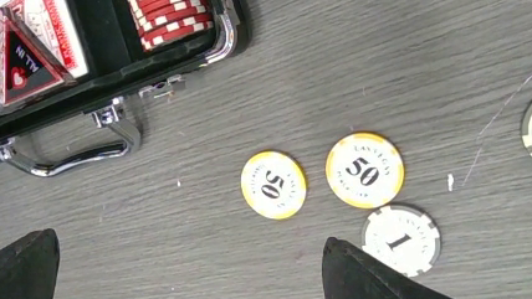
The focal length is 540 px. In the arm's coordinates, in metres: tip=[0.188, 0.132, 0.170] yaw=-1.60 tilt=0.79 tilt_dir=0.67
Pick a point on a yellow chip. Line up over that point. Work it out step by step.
Yellow chip: at (363, 164)
Where the gripper would land: (359, 143)
Error right in the picture ~ 0.002 m
Error up in the picture ~ -0.011 m
Picture right, in the arm's axes = (cos(yaw), sin(yaw)) = (cos(-1.60), sin(-1.60)) = (-0.029, -1.000)
Picture up, in the arm's axes = (-sin(yaw), cos(yaw)) = (1.000, -0.029)
Move = error right * picture right + error up * picture up = 0.002 * (-0.029, -1.000) + (-0.011) * (1.000, -0.029) = (-0.011, -0.002) m
New position = tip + move = (0.188, 0.132) + (-0.011, -0.002) = (0.177, 0.130) m
Length of the move = sqrt((-0.011)**2 + (-0.002)**2) = 0.011 m
Lined up before moving (within 0.02 m)? 0.011 < 0.02, so yes
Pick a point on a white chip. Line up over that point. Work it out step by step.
White chip: at (272, 174)
Where the gripper would land: (359, 143)
Error right in the picture ~ -0.047 m
Error up in the picture ~ -0.023 m
Picture right, in the arm's axes = (cos(yaw), sin(yaw)) = (cos(-1.60), sin(-1.60)) = (-0.029, -1.000)
Picture up, in the arm's axes = (-sin(yaw), cos(yaw)) = (1.000, -0.029)
Move = error right * picture right + error up * picture up = -0.047 * (-0.029, -1.000) + (-0.023) * (1.000, -0.029) = (-0.022, 0.048) m
New position = tip + move = (0.188, 0.132) + (-0.022, 0.048) = (0.166, 0.180) m
Length of the move = sqrt((-0.022)**2 + 0.048**2) = 0.053 m
Lined up before moving (within 0.02 m)? 0.053 >= 0.02, so no
